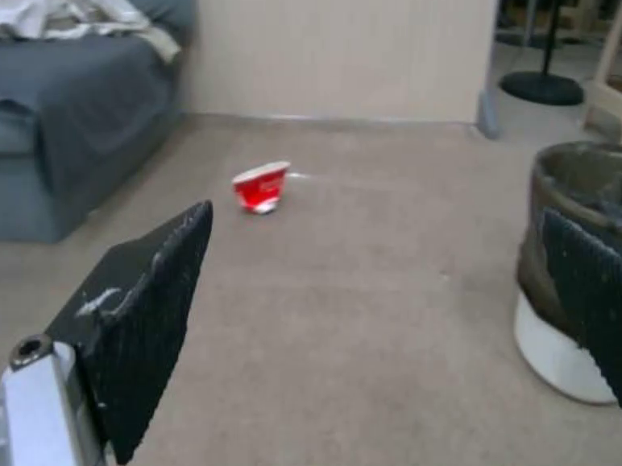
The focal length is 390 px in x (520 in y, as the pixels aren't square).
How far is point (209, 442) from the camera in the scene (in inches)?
21.39

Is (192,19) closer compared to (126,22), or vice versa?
(126,22)

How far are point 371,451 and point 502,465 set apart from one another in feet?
0.581

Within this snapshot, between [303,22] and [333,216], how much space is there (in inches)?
27.28

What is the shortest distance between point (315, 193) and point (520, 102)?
1.257 meters

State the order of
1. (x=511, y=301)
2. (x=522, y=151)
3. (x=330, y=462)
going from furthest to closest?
(x=522, y=151), (x=511, y=301), (x=330, y=462)

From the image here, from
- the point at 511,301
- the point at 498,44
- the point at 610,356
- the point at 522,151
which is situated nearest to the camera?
the point at 610,356

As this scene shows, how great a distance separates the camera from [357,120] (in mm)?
1543

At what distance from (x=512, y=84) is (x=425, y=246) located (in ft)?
4.408

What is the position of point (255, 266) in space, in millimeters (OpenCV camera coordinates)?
(-116, 53, 845)

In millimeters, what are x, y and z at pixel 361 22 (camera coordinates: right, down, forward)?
(185, -580, 1420)

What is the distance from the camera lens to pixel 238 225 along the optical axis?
96.4 centimetres

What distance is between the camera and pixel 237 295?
77.6 centimetres

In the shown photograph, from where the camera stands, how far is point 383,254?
89.4cm

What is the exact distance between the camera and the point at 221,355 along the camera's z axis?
660 mm

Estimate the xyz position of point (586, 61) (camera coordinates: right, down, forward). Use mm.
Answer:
(1820, -849, 2481)

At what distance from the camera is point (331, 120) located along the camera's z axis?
1.544m

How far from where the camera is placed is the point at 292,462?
0.528 meters

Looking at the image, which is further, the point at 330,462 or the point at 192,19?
the point at 192,19

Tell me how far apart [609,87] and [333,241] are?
124.0 cm

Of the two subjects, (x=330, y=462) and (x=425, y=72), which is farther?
(x=425, y=72)

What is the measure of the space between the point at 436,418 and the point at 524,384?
16.6 cm

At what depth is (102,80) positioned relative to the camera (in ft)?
3.138
